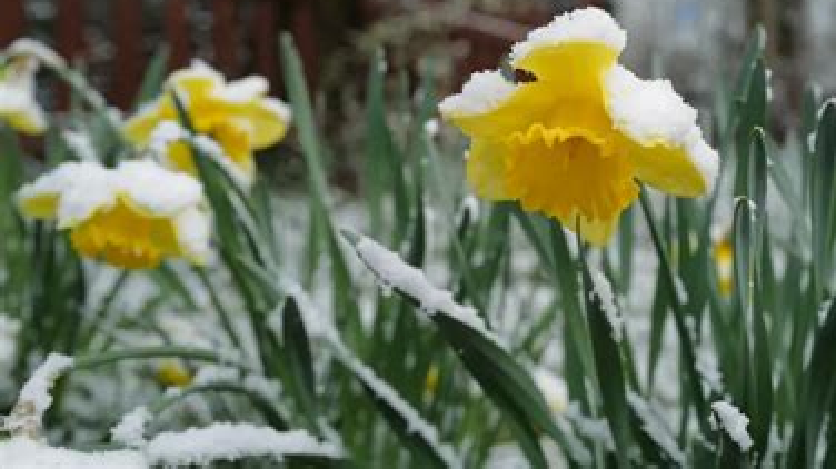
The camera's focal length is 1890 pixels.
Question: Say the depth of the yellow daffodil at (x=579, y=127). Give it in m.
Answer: 0.522

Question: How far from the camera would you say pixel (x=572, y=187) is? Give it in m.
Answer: 0.528

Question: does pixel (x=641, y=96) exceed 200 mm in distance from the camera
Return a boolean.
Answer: true

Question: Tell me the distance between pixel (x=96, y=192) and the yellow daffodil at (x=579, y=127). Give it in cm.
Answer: 21.1

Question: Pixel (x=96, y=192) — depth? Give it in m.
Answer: 0.654

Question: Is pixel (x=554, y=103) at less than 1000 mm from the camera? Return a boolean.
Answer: true

